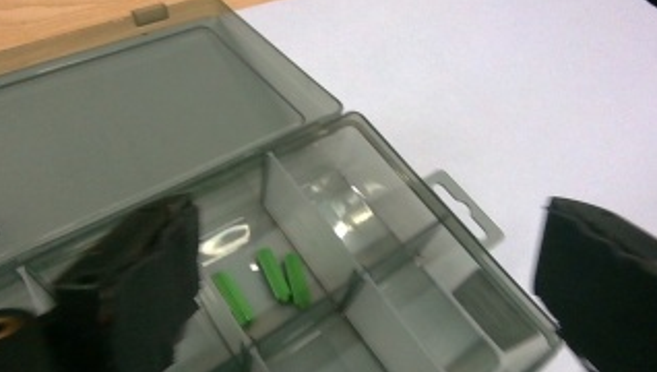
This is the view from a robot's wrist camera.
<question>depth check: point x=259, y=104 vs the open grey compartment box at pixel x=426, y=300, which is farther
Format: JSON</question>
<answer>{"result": "point x=259, y=104"}</answer>
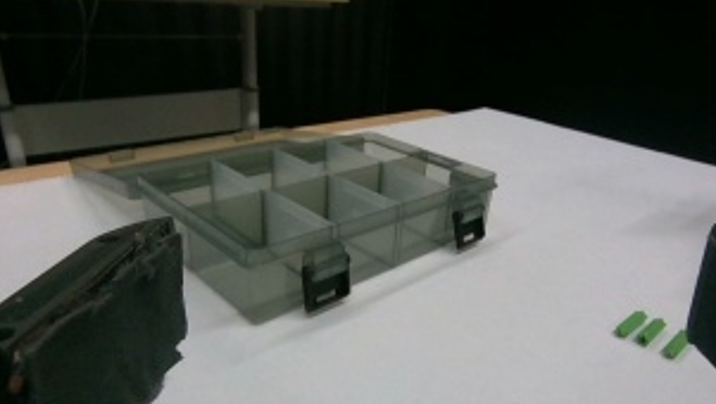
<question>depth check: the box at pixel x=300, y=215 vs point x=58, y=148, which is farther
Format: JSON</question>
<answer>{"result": "point x=58, y=148"}</answer>
